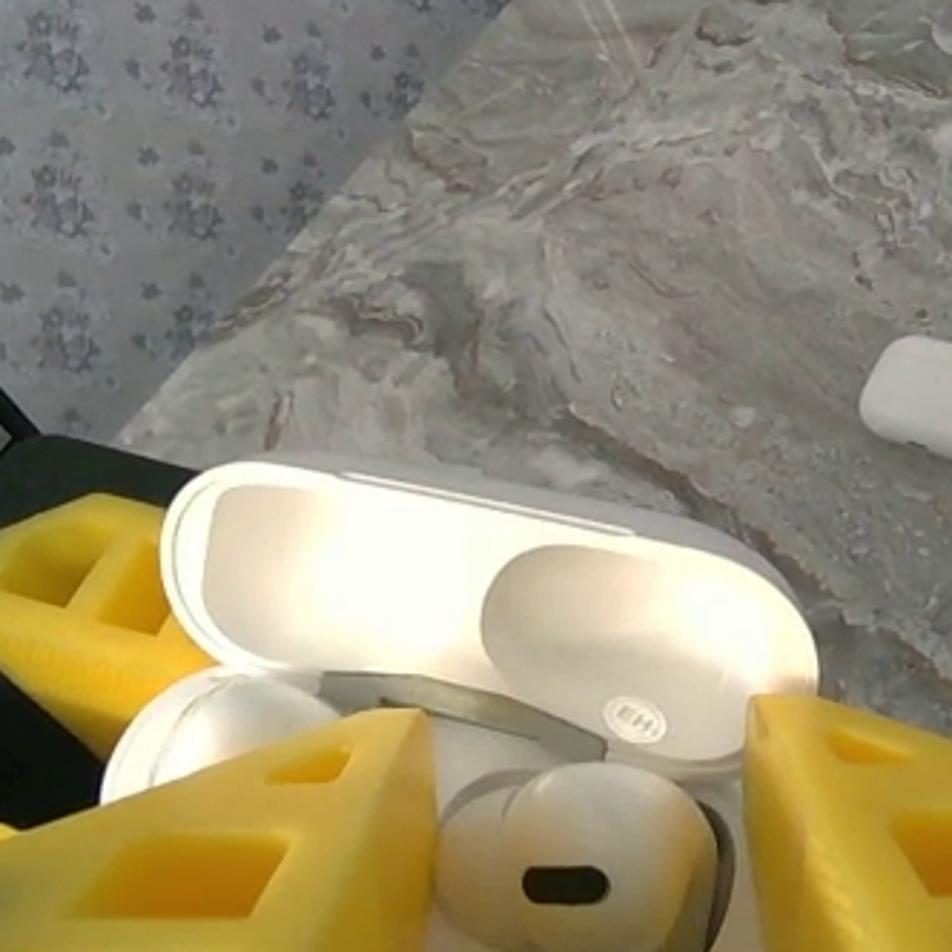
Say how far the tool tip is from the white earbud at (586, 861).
1.0 cm
